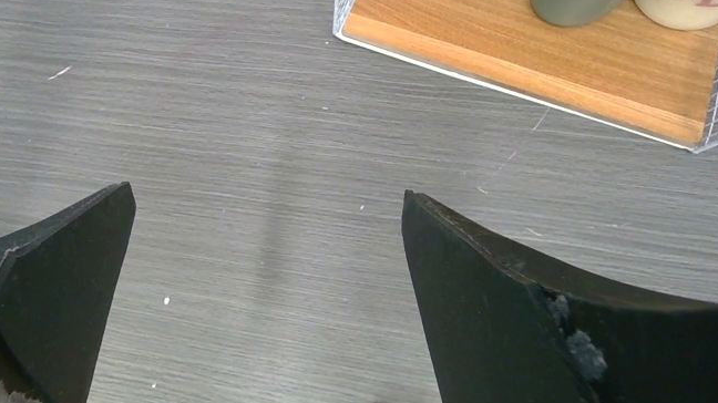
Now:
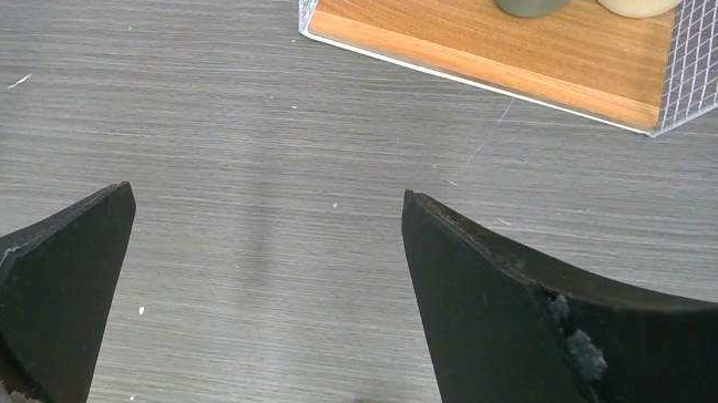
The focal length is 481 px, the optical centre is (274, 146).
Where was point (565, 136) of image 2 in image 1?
[601, 149]
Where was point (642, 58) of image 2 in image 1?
[687, 71]
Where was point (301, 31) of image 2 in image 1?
[335, 33]
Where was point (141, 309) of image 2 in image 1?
[166, 299]
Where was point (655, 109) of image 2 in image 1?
[699, 124]
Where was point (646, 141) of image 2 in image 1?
[689, 157]
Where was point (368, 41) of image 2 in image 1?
[402, 45]
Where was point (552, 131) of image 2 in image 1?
[588, 142]
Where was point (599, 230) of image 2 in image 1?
[634, 246]
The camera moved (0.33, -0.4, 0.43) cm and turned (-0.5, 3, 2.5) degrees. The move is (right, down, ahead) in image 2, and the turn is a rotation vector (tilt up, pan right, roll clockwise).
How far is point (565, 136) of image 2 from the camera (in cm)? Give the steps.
In image 1: (601, 149)
Lens distortion: small
Corrected for the turn = (601, 149) rotated by (0.5, -3, -2.5) degrees = (565, 132)
Disparity in y = 132 - 136 = -4 px, too small to triangulate
Depth ≈ 38.9 cm
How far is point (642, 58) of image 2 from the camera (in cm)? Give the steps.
In image 1: (687, 71)
Lens distortion: small
Corrected for the turn = (687, 71) rotated by (0.5, -3, -2.5) degrees = (642, 53)
Disparity in y = 53 - 58 = -5 px, too small to triangulate
Depth ≈ 39.0 cm
